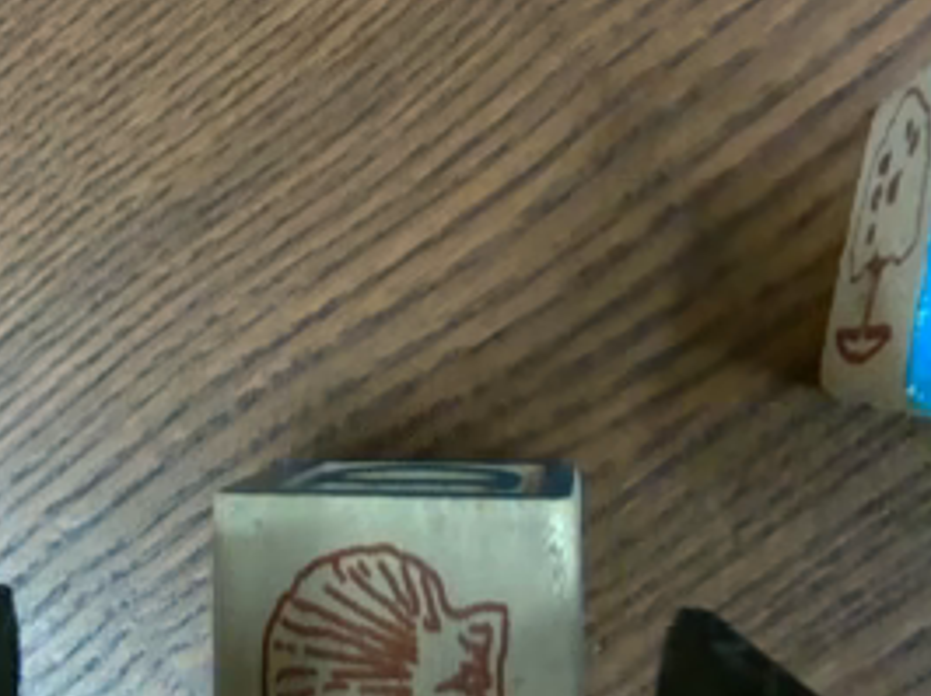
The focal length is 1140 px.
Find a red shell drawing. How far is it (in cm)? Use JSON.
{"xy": [390, 673], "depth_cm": 8.9}
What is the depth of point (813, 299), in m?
0.112
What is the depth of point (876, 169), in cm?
10.5
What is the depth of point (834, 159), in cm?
11.3
